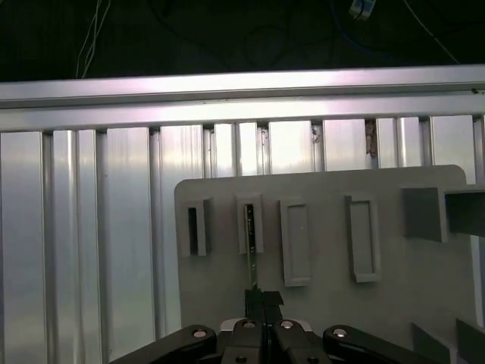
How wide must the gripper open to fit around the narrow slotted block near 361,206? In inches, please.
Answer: Around 0.8 inches
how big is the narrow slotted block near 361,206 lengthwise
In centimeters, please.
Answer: Around 5.8 centimeters
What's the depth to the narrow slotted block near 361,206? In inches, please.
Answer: Around 8.0 inches
